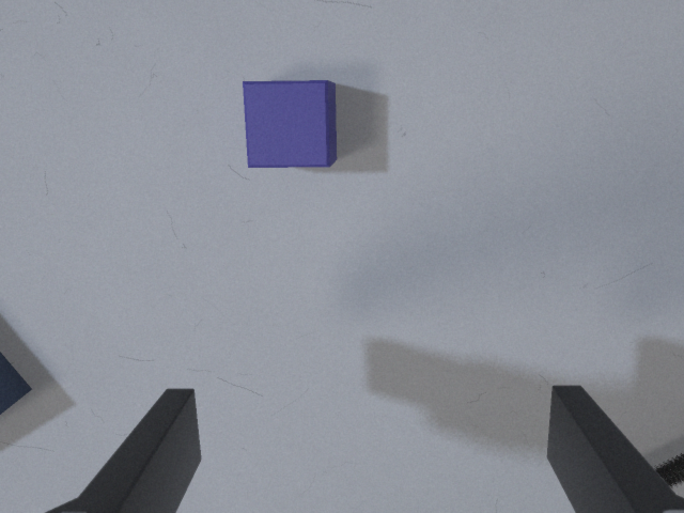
Does the surface at (x=173, y=330) or the cube at (x=290, y=123) sit farther from the camera?
Options: the cube at (x=290, y=123) | the surface at (x=173, y=330)

the surface at (x=173, y=330)

What distance separates the surface at (x=2, y=367) from the camera?
Options: 0.119 m | 0.225 m

0.225 m

What depth does the camera see the surface at (x=657, y=433) at?
Options: 0.132 m | 0.564 m | 0.214 m | 0.348 m

0.214 m

The surface at (x=228, y=28) is how far from the camera?
Options: 0.370 m | 0.730 m | 1.438 m | 0.188 m

0.188 m

From the surface at (x=2, y=367), how far is the cube at (x=290, y=123)?
Options: 0.371 m | 0.241 m | 0.570 m | 0.157 m

0.157 m

Estimate, in the real 3D scene, the distance from the surface at (x=70, y=13) to the surface at (x=657, y=433).
Options: 0.156 m | 0.265 m

0.265 m

What's the distance from my viewpoint to the surface at (x=452, y=12)?
Options: 0.799 m | 1.681 m | 0.380 m | 0.181 m

0.181 m

Guess how far the surface at (x=70, y=13) is from the lens.
Options: 0.417 m | 0.191 m | 0.282 m | 0.129 m

0.191 m

